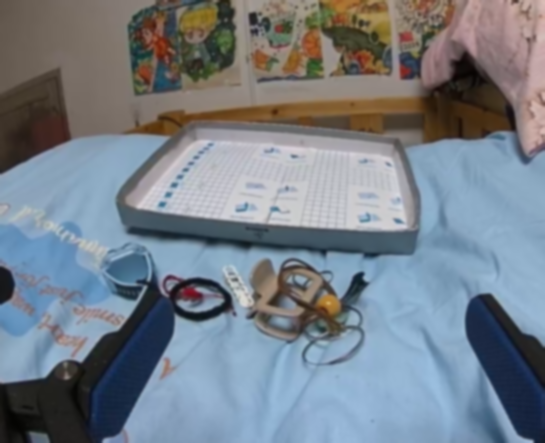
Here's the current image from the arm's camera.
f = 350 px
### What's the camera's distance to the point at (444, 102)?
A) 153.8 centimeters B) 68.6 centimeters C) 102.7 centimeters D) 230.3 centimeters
C) 102.7 centimeters

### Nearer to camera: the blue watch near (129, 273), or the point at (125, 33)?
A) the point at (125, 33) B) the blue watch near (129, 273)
B) the blue watch near (129, 273)

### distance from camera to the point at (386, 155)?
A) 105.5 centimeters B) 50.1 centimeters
B) 50.1 centimeters

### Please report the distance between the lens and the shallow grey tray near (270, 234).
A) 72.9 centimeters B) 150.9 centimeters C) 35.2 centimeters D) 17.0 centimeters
C) 35.2 centimeters

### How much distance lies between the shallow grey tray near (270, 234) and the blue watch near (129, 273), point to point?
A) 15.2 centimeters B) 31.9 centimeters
A) 15.2 centimeters

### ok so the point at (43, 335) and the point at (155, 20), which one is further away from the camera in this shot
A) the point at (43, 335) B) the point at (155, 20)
B) the point at (155, 20)

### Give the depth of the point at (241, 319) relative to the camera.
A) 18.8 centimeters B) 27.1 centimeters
B) 27.1 centimeters

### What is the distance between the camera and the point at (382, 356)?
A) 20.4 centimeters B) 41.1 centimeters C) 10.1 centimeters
A) 20.4 centimeters

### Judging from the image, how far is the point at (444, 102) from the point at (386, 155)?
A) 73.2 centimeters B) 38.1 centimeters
A) 73.2 centimeters

